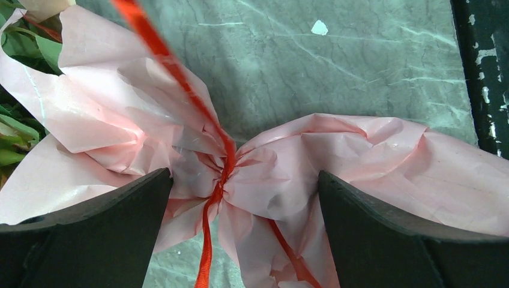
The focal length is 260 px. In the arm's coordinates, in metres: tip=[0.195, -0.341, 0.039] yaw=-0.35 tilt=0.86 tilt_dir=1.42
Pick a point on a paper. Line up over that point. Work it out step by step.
Paper: at (119, 116)
Going straight down, the gripper lands at: (243, 175)
Error right in the picture: about -0.068 m
Error up in the picture: about 0.034 m
Picture right, in the arm's axes = (cos(yaw), sin(yaw)) = (cos(-0.35), sin(-0.35)) = (0.939, -0.343)
Picture up, in the arm's axes = (-sin(yaw), cos(yaw)) = (0.343, 0.939)
Move = error right * picture right + error up * picture up = -0.068 * (0.939, -0.343) + 0.034 * (0.343, 0.939) = (-0.052, 0.055) m
Target = tip + move = (0.195, -0.341) + (-0.052, 0.055) = (0.143, -0.286) m
Distance to move = sqrt((-0.052)^2 + 0.055^2) = 0.076 m
Lined up before moving (within 0.02 m)? 0.076 >= 0.02, so no
